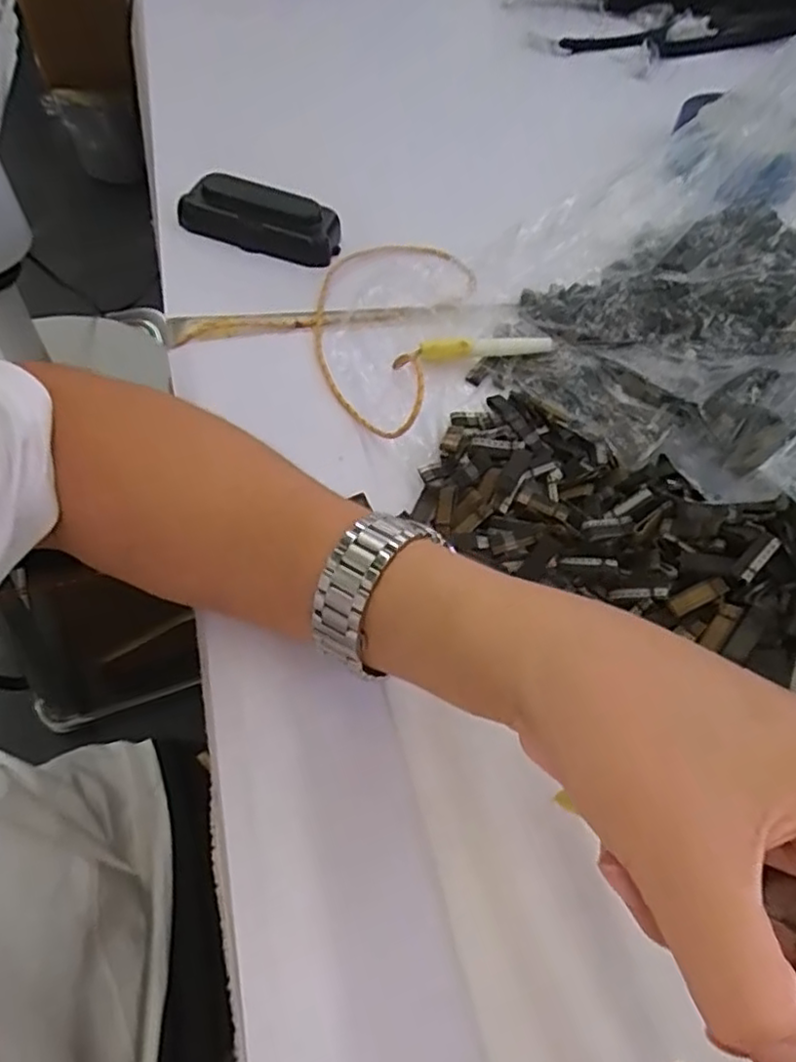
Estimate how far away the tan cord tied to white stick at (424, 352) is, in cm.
42.3
